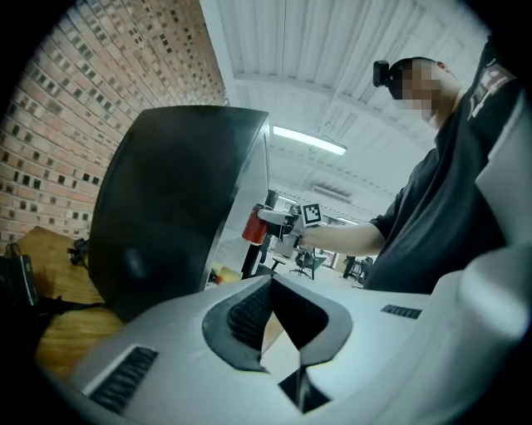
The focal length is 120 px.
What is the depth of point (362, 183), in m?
3.000
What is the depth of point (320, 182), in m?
3.853
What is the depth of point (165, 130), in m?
0.193
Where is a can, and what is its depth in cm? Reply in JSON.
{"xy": [251, 223], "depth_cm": 38.1}
